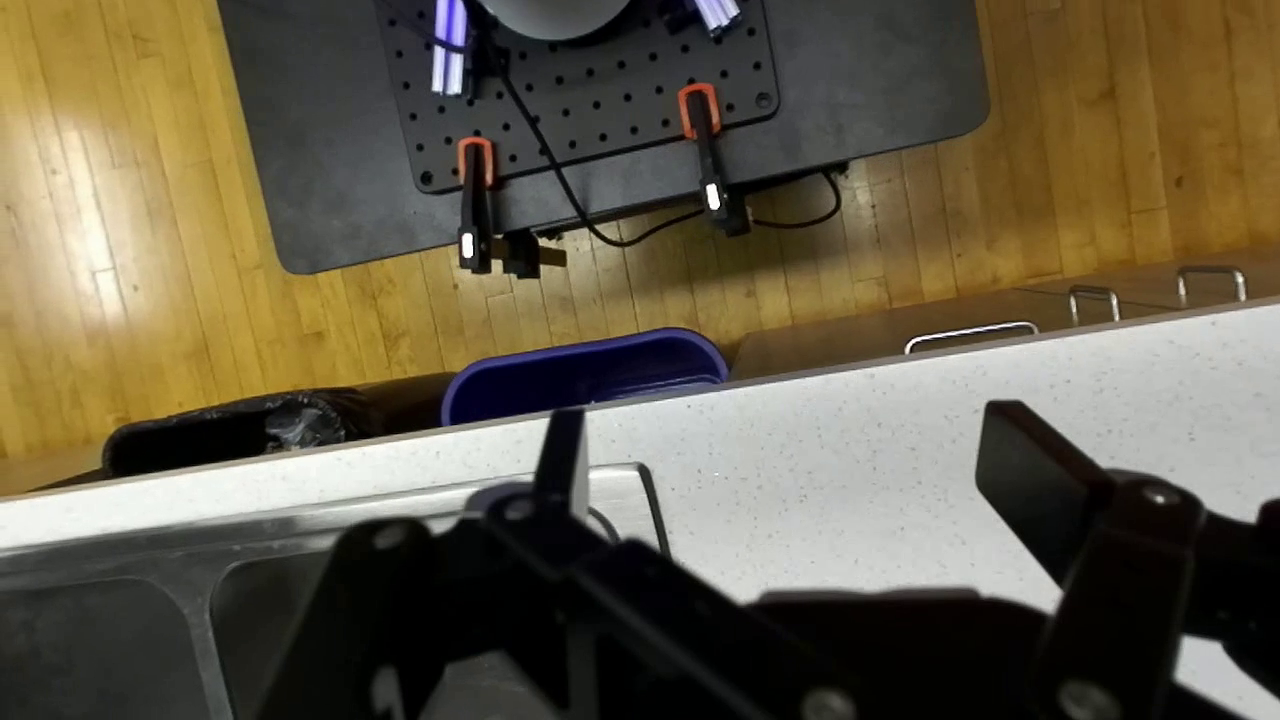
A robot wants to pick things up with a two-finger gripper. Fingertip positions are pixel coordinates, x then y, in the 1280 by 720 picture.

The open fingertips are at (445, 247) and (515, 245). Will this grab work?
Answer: Yes

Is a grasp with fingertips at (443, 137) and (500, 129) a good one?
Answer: No

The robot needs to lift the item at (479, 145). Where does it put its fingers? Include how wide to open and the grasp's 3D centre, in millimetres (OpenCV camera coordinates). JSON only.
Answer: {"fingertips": [[457, 206], [500, 205]], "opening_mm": 36, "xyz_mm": [-136, -118, 590]}

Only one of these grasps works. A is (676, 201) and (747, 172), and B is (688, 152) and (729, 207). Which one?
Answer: A

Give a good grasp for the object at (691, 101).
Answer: [[687, 160], [728, 150]]

